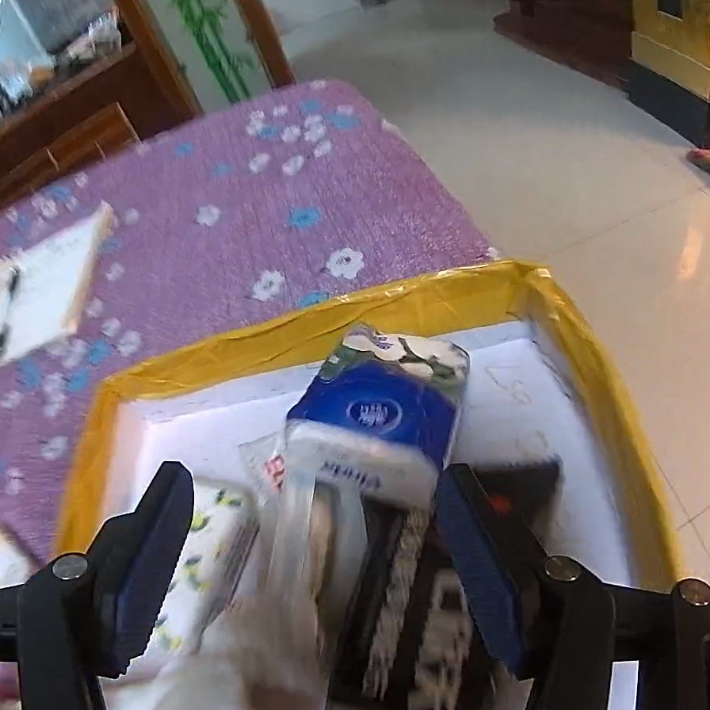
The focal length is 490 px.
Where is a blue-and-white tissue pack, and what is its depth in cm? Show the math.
Pixel: (375, 419)
Edge pixels: (305, 392), (455, 431)
Apparent size = √((455 - 305)² + (431 - 392)²) = 155 px
Real size ≈ 5.4 cm
Distance = focal length × real size / apparent size = 490 × 5.4 / 155 = 17.1 cm
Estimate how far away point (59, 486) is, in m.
0.263
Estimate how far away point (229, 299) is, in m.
0.318
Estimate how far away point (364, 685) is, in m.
0.112
